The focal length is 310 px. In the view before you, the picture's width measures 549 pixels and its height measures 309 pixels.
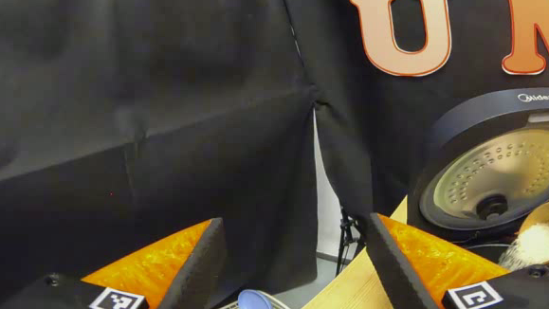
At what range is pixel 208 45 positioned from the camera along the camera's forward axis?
27.91 inches

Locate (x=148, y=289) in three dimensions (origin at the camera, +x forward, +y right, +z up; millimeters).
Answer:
(91, -43, -56)

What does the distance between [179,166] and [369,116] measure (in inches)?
27.24

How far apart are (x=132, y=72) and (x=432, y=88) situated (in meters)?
0.787

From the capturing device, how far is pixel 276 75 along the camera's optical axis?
3.067ft

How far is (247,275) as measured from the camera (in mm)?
1174

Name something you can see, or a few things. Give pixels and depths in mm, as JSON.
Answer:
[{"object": "blue disc", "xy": [253, 308], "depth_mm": 1303}, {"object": "rice cooker", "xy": [504, 166], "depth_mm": 270}]

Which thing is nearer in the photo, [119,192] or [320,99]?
[119,192]

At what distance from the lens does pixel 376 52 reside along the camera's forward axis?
85.5cm

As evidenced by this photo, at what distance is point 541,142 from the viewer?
0.229 m

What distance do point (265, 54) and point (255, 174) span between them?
0.422 metres

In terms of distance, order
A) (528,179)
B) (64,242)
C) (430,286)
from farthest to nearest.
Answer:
(64,242), (528,179), (430,286)

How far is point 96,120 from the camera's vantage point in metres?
0.497

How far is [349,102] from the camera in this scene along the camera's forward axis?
105.3 cm

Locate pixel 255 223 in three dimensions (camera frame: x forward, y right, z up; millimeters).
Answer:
(1005, -64, -267)

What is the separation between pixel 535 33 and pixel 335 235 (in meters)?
1.274

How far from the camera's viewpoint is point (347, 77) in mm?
1010

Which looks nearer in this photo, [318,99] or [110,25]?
[110,25]
